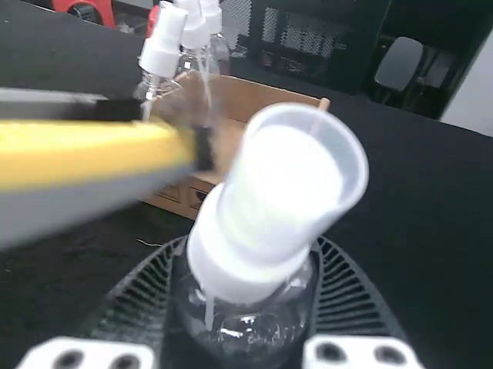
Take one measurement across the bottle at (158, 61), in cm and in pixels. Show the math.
Real size ≈ 2.3 cm
Edges: (139, 58), (176, 64)
Size in pixels = √((176 - 139)² + (64 - 58)²) = 37 px
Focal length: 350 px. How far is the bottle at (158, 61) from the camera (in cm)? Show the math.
Distance = focal length × real size / size in pixels = 350 × 2.3 / 37 = 21.8 cm
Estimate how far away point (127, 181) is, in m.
0.075
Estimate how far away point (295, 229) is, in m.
0.076
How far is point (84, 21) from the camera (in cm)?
50.2
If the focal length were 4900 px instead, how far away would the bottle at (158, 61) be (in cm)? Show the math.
Distance = focal length × real size / size in pixels = 4900 × 2.3 / 37 = 304.6 cm
